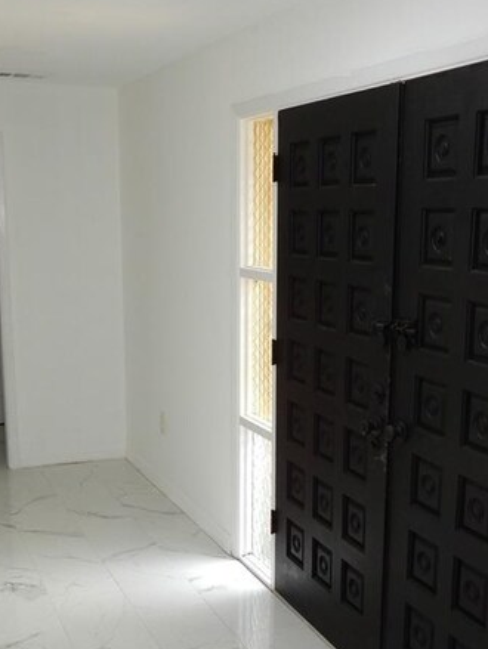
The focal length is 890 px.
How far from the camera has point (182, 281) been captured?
474 centimetres

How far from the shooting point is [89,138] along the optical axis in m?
5.72

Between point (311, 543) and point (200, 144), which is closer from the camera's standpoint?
point (311, 543)

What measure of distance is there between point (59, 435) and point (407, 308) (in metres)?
3.62

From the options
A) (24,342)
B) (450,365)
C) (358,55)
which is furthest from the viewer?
(24,342)

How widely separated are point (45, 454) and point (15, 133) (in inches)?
79.3

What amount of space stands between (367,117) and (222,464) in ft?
6.61

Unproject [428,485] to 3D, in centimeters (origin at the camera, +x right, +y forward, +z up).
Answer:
(57, 269, -50)

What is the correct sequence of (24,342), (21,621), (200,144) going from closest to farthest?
(21,621)
(200,144)
(24,342)

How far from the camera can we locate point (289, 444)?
11.9 feet

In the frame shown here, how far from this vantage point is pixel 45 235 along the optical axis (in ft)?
18.6

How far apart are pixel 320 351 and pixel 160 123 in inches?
84.4

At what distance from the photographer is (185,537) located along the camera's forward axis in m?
4.50

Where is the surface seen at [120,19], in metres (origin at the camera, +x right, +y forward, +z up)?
(-0.48, 3.67, 1.19)

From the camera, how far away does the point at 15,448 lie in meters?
5.76

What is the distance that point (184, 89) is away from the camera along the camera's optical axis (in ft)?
15.0

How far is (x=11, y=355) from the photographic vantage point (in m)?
5.69

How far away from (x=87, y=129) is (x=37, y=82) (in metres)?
0.41

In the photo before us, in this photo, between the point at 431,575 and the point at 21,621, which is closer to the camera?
the point at 431,575

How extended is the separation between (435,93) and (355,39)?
54cm

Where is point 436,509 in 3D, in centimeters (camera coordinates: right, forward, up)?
(59, 264, -56)

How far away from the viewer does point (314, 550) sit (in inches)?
136

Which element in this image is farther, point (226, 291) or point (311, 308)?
point (226, 291)
